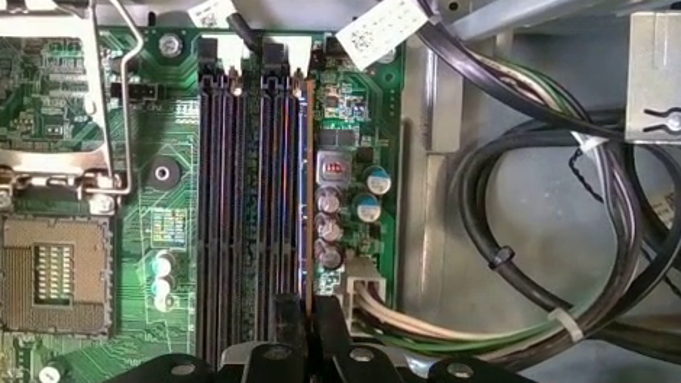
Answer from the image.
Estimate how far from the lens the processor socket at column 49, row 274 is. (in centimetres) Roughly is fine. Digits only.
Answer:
20
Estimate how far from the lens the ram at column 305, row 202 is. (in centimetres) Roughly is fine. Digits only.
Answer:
19
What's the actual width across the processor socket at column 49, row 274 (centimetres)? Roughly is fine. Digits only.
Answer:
4
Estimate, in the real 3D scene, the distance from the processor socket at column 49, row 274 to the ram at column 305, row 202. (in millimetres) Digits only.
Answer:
93
